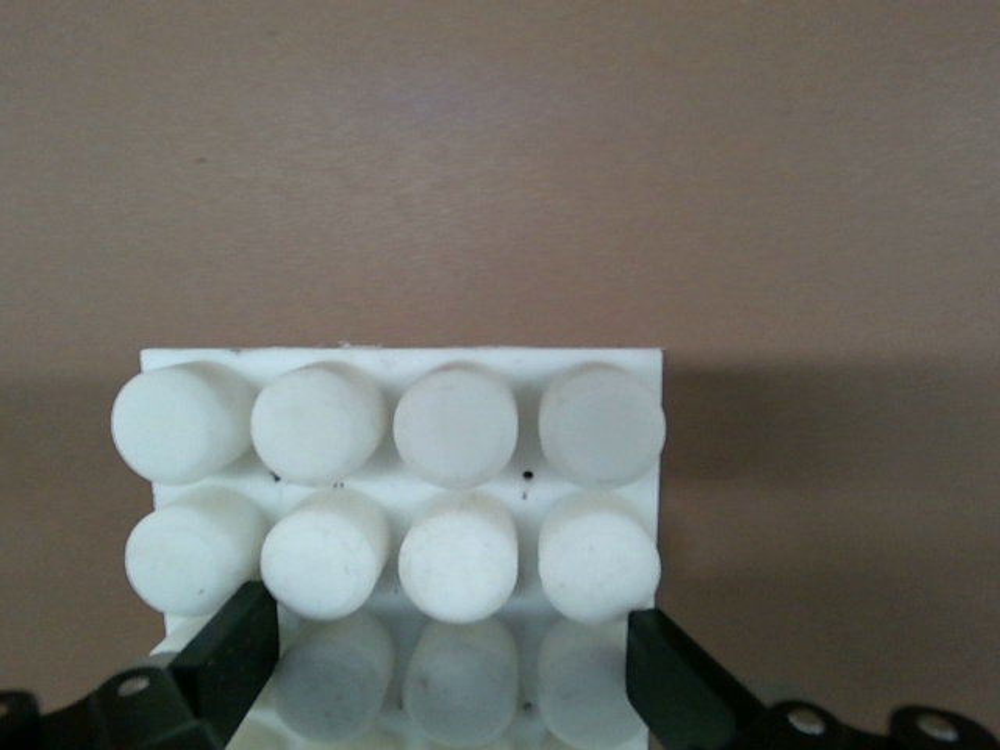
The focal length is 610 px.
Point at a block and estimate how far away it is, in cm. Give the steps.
Pixel: (442, 508)
Edges: (127, 548), (655, 548)
Size in pixels = 655 - 127 = 528 px
Physical size: about 11.3 cm
Distance = focal length * physical size / size in pixels = 610 * 11.3 / 528 = 13.1 cm
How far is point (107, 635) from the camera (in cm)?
16.8
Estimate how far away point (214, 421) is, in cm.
12.7
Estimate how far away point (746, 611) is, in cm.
15.3
